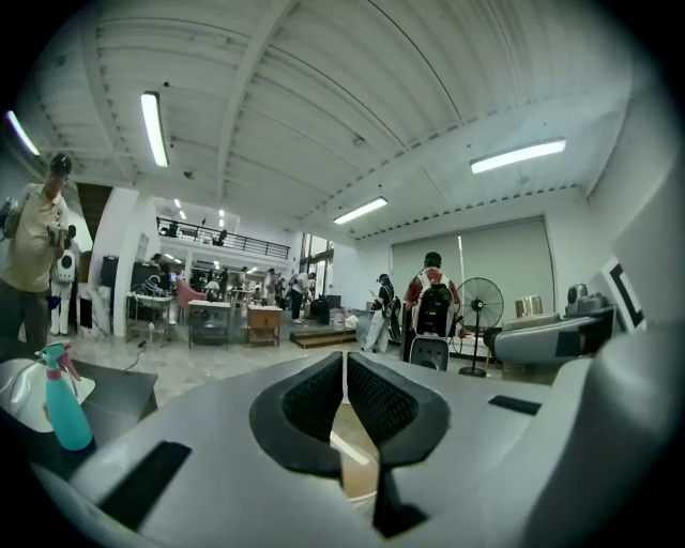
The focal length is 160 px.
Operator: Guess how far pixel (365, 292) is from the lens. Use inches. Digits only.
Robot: 179.0
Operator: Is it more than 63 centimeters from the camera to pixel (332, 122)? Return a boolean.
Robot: true
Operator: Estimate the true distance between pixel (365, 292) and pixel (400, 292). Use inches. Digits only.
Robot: 40.6
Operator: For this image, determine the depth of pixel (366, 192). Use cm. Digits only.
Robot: 252.7
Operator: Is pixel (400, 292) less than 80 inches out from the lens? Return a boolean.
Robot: false
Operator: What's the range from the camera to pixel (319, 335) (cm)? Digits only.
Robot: 356.6
